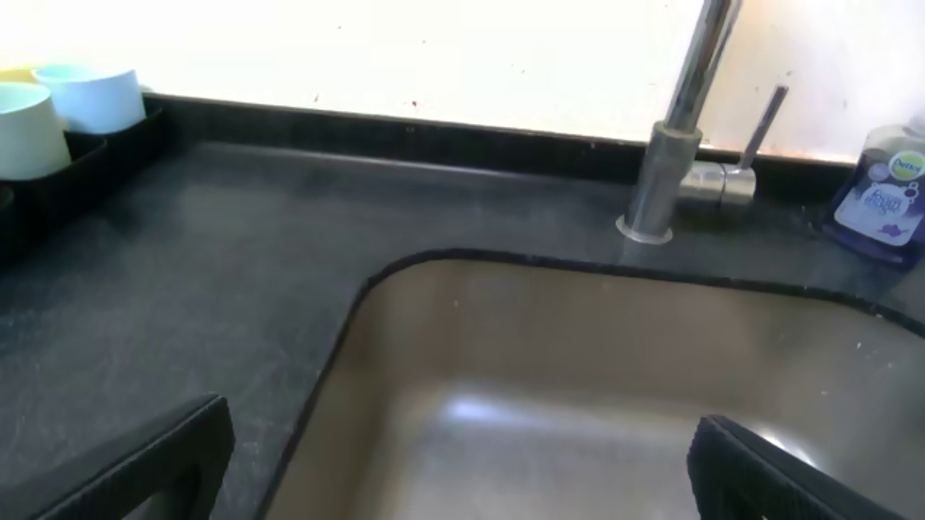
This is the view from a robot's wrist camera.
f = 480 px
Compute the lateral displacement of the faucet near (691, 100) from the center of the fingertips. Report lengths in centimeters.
right: 16 cm
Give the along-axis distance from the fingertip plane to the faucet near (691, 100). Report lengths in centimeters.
29 cm
